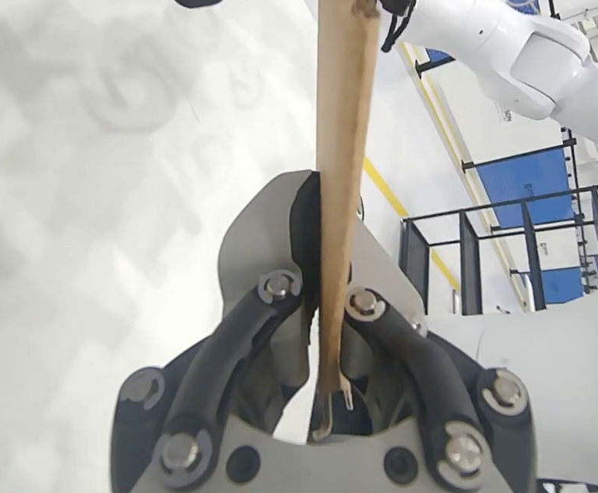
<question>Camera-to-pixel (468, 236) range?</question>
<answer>From the look of it, pixel (468, 236) is 2020 mm from the camera.</answer>
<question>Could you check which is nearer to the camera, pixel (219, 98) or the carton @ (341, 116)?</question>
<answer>Of the carton @ (341, 116) and pixel (219, 98), the one nearer the lens is the carton @ (341, 116).</answer>
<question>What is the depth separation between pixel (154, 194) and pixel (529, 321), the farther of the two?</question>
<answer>Subtracting the depth of pixel (154, 194) from that of pixel (529, 321) gives 179 mm.</answer>
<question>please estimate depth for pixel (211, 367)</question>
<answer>Measured from the camera, pixel (211, 367) is 76 mm away.</answer>
